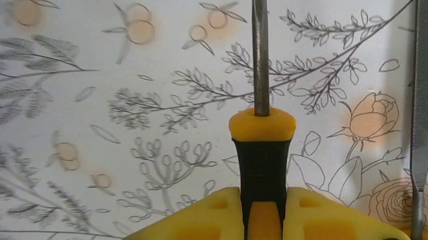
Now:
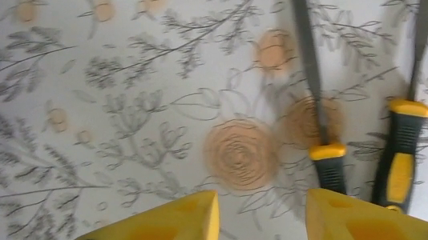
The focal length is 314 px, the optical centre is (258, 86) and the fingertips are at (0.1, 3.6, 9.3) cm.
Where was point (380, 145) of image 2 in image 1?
out of view
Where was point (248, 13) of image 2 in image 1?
[346, 66]
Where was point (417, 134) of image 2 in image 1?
out of view
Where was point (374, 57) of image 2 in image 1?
out of view
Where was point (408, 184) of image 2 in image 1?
out of view
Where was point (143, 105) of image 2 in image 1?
[184, 156]
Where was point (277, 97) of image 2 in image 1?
[363, 172]
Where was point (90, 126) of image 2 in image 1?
[112, 170]
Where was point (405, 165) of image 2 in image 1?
out of view
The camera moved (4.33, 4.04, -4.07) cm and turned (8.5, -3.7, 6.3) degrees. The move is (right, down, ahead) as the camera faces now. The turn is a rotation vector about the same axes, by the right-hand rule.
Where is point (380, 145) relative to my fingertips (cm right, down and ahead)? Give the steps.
In image 1: out of view, so can't triangulate
Depth ≈ 14.7 cm
Right of the camera = (x - centre x) · depth / focal length = (380 - 258) · 14.7 / 314 = 5.7 cm
Down from the camera = (y - centre y) · depth / focal length = (145 - 86) · 14.7 / 314 = 2.8 cm
From the fingertips = (right, down, depth) - fingertips = (5.7, 2.8, 14.7) - (0.1, 3.6, 9.3) = (5.6, -0.8, 5.4) cm
Is that point where the fingertips would close? no
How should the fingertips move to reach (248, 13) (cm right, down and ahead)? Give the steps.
In image 1: (346, 66)
Lens distortion: small
Without the rotation = (346, 66) rotated by (-8.5, 3.7, -6.3) degrees = (368, 102)
Disparity in x = 368 - 248 = 120 px
Pixels from centre = 368 - 258 = 110 px
Depth = (focal length · move right - pixels from centre · move ahead) / disparity = (314 · 4.33 - 110 · (-4.07)) / 120 = (1359.62 - (-447.7)) / 120 = 1807.32 / 120 = 15.1 cm
Right of the camera = (x - centre x) · depth / focal length = (248 - 258) · 15.1 / 314 = -0.5 cm
Down from the camera = (y - centre y) · depth / focal length = (13 - 86) · 15.1 / 314 = -3.5 cm
From the fingertips = (right, down, depth) - fingertips = (-0.5, -3.5, 15.1) - (0.1, 3.6, 9.3) = (-0.6, -7.1, 5.8) cm
Is that point where the fingertips would close? no
